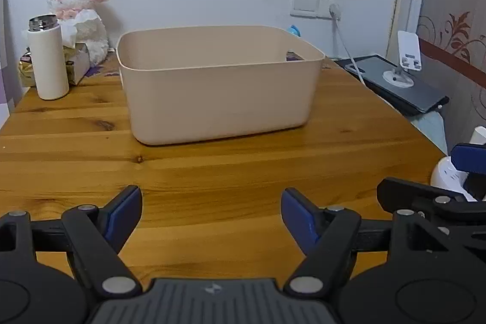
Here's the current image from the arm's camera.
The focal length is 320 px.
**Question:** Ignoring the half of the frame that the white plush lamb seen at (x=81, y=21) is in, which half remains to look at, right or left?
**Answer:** Right.

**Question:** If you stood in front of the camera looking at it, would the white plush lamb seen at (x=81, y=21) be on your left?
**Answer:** No.

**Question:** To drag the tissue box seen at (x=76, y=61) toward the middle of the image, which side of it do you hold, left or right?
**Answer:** Right.

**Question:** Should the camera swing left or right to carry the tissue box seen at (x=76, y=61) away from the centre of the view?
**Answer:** Right.

